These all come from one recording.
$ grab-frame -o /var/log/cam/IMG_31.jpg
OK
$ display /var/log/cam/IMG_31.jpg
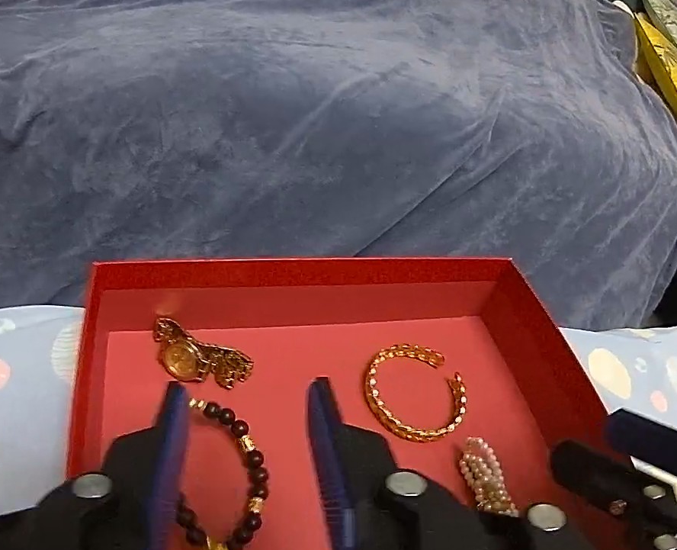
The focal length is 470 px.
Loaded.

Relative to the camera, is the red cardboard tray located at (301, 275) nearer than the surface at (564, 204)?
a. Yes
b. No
a

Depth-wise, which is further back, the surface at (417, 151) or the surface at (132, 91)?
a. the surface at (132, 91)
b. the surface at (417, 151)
b

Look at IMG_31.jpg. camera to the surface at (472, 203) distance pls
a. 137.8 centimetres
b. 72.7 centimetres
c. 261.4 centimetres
b

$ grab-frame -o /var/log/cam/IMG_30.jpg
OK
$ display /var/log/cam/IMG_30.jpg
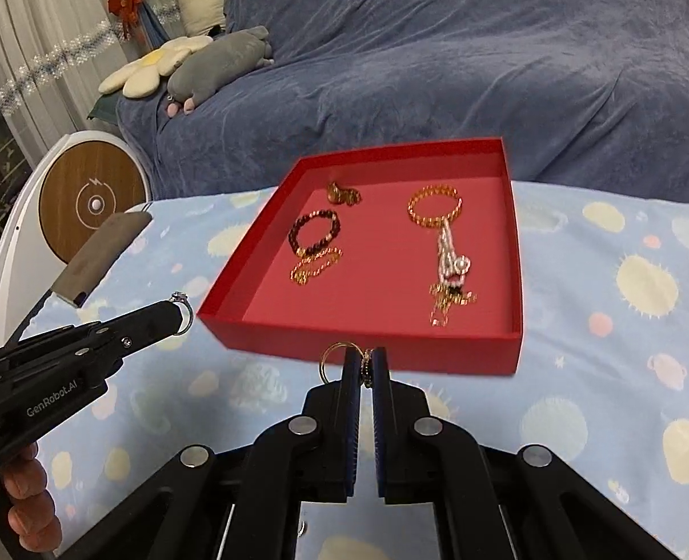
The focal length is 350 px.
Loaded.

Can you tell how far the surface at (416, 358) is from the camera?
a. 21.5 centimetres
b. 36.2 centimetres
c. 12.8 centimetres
a

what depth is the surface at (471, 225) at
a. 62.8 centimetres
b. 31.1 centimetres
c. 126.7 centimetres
b

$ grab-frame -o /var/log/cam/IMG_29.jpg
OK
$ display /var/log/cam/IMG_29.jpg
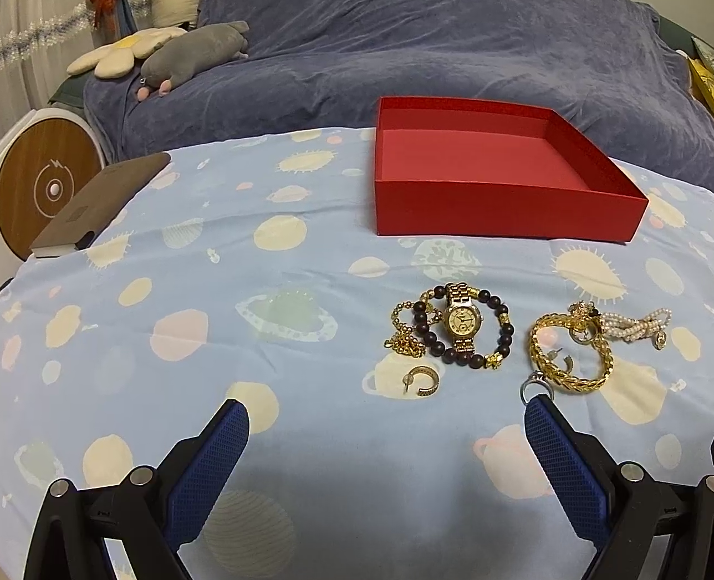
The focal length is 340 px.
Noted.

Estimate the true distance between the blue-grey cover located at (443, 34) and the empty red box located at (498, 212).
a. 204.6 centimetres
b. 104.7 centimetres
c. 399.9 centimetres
b

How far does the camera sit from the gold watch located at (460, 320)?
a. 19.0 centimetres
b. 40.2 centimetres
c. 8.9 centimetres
a

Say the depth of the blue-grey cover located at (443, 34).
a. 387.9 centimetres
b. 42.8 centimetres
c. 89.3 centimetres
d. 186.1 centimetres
c

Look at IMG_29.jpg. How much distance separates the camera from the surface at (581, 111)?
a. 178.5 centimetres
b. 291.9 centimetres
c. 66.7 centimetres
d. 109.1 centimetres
c

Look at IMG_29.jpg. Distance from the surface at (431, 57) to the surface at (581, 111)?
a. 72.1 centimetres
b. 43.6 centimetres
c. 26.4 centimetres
b

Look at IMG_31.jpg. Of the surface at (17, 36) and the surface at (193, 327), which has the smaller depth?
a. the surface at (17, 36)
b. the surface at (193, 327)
b

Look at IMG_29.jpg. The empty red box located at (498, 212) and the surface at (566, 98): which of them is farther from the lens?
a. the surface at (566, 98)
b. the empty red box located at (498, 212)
a

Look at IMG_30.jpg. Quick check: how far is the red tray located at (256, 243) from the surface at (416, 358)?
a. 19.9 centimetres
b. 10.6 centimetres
a

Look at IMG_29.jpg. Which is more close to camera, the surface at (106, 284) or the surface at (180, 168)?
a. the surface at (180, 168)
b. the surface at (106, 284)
b

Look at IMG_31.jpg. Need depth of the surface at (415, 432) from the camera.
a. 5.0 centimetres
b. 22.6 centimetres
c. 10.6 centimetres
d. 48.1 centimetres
b

